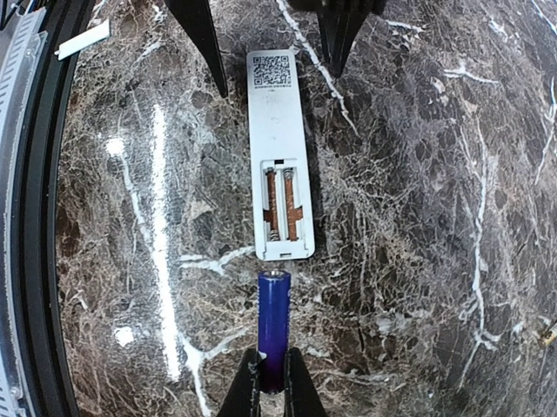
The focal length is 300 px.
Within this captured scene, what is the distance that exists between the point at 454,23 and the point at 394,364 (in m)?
0.328

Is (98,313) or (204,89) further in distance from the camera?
(204,89)

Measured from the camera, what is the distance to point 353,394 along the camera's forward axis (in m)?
0.177

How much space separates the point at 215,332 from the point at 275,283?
4.89 inches

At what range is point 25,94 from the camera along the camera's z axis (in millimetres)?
215

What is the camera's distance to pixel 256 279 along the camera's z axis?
19.1 centimetres

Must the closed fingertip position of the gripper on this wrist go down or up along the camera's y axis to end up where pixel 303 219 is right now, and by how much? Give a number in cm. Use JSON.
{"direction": "up", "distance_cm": 4.6}

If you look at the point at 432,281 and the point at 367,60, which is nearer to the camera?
the point at 432,281

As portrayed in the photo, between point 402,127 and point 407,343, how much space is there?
0.530 feet

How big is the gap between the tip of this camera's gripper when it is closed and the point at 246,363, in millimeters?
17

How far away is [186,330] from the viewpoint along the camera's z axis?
18.5 centimetres

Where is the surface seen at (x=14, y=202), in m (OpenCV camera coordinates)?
(-0.230, -0.006, 0.199)

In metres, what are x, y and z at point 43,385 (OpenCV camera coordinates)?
(-0.196, 0.152, 0.174)

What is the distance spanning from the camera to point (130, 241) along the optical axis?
195 millimetres

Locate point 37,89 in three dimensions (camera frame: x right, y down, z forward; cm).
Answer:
(-23.3, -11.9, 21.9)

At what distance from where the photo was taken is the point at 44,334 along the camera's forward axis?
7.17 inches

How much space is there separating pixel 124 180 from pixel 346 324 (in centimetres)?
18.9

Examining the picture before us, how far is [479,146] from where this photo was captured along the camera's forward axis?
207mm

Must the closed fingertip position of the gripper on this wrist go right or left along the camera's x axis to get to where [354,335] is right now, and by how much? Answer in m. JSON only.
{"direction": "right", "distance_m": 0.057}

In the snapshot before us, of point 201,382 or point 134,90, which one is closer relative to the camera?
point 201,382

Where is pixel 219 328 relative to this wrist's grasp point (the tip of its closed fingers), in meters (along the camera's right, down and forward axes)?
(-0.034, 0.028, 0.092)

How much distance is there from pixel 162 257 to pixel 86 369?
11.6 centimetres

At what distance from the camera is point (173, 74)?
0.713 ft

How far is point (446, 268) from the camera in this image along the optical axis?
7.53 inches

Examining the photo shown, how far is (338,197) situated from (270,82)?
3.60 inches
